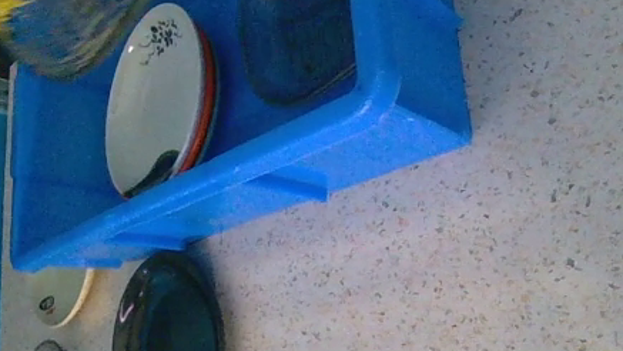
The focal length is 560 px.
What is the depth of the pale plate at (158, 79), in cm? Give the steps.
Actual span ≈ 13.9 cm
Opposite edges: (137, 183), (176, 7)
Span in pixels = √((176 − 137)² + (183 − 7)²) = 180 px
Depth = focal length × actual span ÷ span in pixels = 560 × 13.9 ÷ 180 = 43.2 cm
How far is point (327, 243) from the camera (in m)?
0.346
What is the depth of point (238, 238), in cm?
40.2
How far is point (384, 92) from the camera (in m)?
0.206
